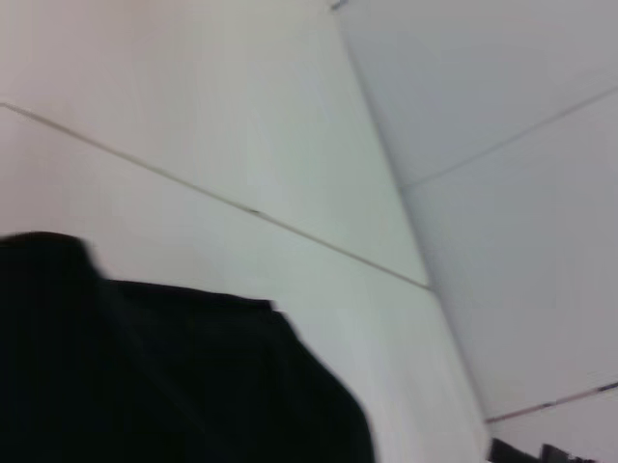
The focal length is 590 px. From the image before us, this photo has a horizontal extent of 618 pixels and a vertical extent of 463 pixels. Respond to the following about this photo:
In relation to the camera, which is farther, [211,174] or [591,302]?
[591,302]

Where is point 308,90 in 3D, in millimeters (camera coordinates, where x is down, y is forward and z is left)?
(-195, 791, -8)

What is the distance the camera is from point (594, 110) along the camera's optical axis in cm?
83.4

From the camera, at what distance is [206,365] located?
0.379 metres

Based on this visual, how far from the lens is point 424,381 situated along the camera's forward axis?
70.3 centimetres

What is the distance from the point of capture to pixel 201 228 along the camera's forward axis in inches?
17.47

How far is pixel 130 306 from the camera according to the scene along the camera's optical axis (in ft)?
1.130

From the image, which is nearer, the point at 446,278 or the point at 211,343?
the point at 211,343

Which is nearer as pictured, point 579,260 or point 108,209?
point 108,209

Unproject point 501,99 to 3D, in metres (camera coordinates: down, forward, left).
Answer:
(-0.207, 0.903, -0.303)

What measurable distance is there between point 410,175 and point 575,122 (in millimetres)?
250

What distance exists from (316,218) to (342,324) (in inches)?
4.87

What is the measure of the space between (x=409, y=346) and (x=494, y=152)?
1.175 feet

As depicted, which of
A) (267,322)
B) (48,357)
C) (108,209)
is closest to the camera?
(48,357)

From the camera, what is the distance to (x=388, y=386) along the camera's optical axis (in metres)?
0.612

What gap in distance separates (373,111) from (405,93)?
6.1 centimetres

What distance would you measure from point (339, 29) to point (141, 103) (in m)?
0.701

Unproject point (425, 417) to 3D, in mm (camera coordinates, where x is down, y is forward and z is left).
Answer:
(203, 658, -136)

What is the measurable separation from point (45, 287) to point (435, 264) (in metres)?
0.705

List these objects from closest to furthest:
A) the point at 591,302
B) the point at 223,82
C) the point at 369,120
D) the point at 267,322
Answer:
the point at 267,322
the point at 223,82
the point at 591,302
the point at 369,120

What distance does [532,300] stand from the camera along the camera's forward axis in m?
0.835

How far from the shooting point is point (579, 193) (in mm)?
827

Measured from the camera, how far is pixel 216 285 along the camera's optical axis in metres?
0.429
